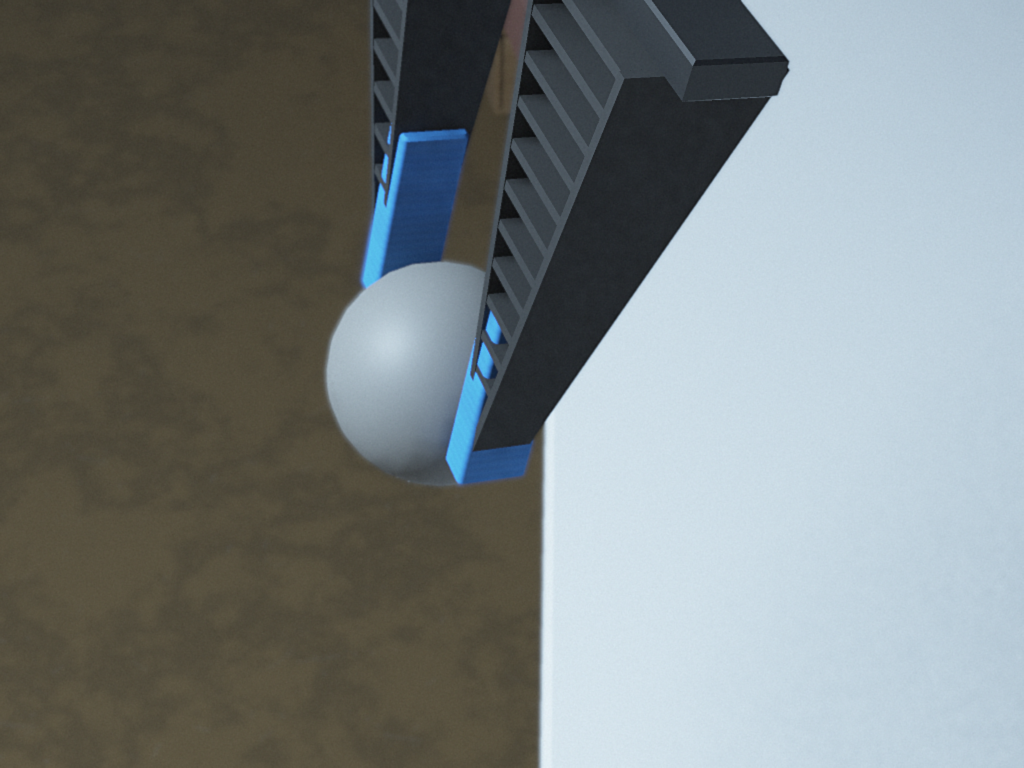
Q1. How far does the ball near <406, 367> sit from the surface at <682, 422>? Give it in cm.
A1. 25.5 cm.

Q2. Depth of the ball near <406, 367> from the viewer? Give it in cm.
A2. 30.6 cm.

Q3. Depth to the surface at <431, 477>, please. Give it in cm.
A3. 31.7 cm.

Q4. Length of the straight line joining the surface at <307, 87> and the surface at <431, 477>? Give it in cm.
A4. 171.5 cm.

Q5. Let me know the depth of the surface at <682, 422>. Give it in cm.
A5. 55.2 cm.

